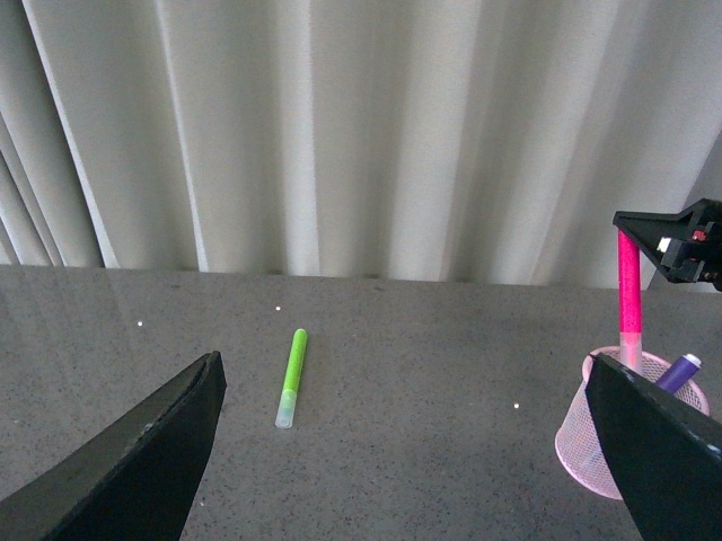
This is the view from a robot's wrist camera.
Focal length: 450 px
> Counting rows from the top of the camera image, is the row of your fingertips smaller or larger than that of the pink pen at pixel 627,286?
Larger
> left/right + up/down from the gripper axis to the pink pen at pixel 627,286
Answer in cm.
Right 19.0 centimeters, then down 10.4 centimeters
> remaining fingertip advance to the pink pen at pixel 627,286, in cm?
Roughly 20.7 centimeters
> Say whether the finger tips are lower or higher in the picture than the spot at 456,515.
Higher
